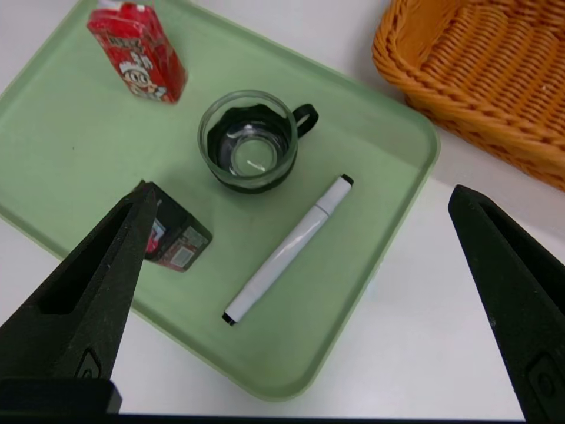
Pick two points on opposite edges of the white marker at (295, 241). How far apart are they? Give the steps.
True span ≈ 15.3 cm
Edge pixels: (226, 322), (350, 178)
Span in the image = √((350 − 226)² + (322 − 178)²) = 190 px
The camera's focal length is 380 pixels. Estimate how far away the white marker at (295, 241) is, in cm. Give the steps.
Depth = focal length × true span ÷ span in the image = 380 × 15.3 ÷ 190 = 30.6 cm
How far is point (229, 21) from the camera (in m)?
0.371
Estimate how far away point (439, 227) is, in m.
0.318
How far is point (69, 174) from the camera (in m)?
0.349
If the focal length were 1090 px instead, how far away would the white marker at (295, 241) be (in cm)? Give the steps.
Depth = focal length × true span ÷ span in the image = 1090 × 15.3 ÷ 190 = 87.8 cm
